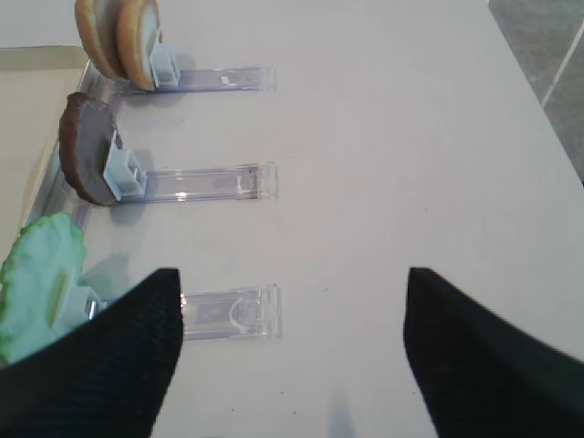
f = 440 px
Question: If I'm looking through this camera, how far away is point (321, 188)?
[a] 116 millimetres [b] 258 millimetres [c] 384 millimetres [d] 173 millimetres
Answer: [c] 384 millimetres

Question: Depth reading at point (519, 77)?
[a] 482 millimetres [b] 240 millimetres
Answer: [a] 482 millimetres

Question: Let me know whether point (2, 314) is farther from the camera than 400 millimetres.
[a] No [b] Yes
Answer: [a] No

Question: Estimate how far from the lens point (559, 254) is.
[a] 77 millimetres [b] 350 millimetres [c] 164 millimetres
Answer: [b] 350 millimetres

